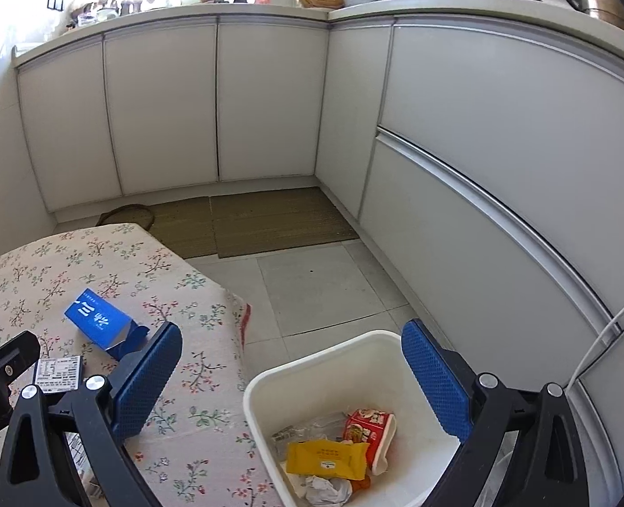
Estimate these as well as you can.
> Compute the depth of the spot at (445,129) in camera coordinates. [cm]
47.1 centimeters
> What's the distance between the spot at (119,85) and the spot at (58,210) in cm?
59.7 centimeters
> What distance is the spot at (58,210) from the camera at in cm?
77.3 centimeters
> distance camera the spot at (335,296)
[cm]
75.0 centimeters
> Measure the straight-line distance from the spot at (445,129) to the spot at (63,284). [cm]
76.8 centimeters
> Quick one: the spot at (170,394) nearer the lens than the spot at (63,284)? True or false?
true
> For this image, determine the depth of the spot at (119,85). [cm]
62.1 centimeters
